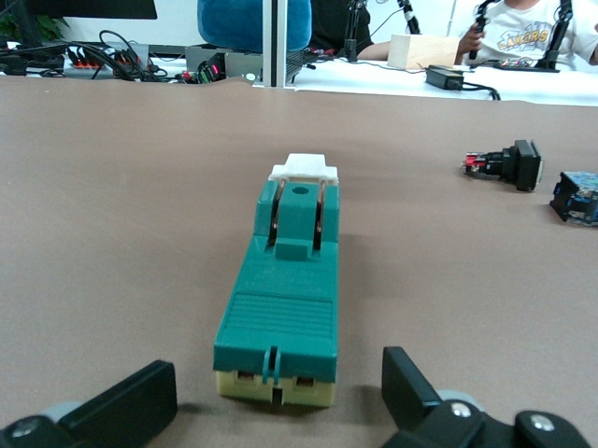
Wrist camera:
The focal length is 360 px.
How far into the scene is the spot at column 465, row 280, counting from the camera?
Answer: Measured from the camera, the spot at column 465, row 280 is 0.205 m away.
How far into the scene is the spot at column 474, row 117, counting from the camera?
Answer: Measured from the camera, the spot at column 474, row 117 is 0.553 m away.
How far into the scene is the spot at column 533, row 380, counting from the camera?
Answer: Measured from the camera, the spot at column 533, row 380 is 0.149 m away.
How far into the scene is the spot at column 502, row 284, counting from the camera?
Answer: Measured from the camera, the spot at column 502, row 284 is 0.203 m away.
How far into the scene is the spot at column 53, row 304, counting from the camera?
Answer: Measured from the camera, the spot at column 53, row 304 is 0.173 m away.
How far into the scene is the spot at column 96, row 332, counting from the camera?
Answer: Measured from the camera, the spot at column 96, row 332 is 0.160 m away.
